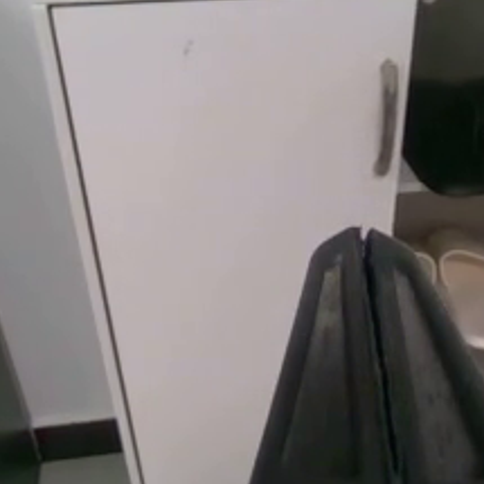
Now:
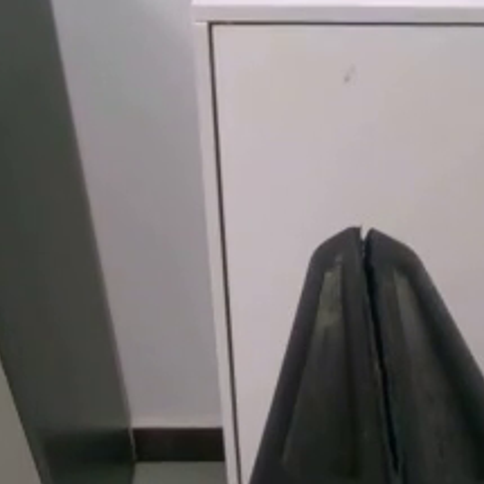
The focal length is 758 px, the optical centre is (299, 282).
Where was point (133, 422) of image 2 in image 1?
[33, 422]
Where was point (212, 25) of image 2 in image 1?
[51, 8]
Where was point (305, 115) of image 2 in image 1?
[151, 90]
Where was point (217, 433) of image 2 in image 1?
[112, 424]
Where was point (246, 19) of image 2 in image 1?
[84, 0]
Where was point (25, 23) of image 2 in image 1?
out of view
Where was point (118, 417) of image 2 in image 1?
[16, 419]
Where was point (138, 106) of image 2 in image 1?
[0, 102]
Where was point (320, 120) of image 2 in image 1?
[167, 93]
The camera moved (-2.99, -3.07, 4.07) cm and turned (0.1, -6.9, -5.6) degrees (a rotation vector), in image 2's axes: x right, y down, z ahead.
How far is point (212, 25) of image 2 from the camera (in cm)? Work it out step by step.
Same point in image 1: (51, 8)
Lens distortion: small
Corrected for the turn = (51, 8) rotated by (-0.1, 6.9, 5.6) degrees = (175, 0)
Disparity in x = 175 - 212 = -37 px
Pixels from centre = 175 - 299 = -124 px
Depth = (focal length * move right - pixels from centre * move ahead) / disparity = (758 * (-2.99) - (-124) * 4.07) / (-37) = (-2266.42 - (-504.68)) / (-37) = -1761.74 / (-37) = 47.6 cm
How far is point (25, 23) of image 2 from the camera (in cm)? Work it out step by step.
Same point in image 1: out of view, so can't triangulate
Estimated depth ~ 69.0 cm
